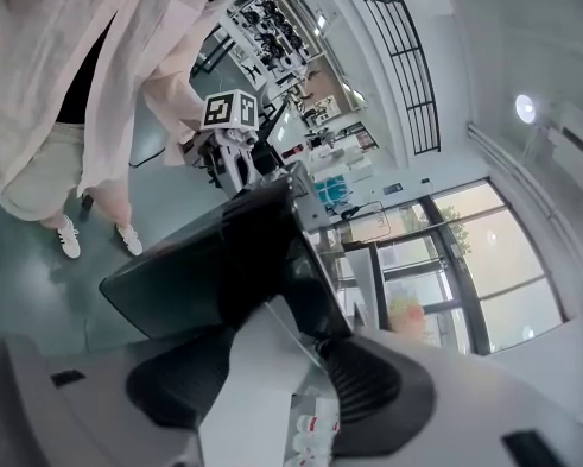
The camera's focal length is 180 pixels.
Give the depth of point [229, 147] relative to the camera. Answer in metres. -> It's about 0.28 m away.
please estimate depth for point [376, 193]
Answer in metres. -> 4.40 m.
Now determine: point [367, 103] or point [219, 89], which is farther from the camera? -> I'd go with point [367, 103].
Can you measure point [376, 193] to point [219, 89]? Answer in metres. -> It's about 4.13 m.
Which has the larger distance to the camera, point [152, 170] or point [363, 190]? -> Point [363, 190], I'd say.
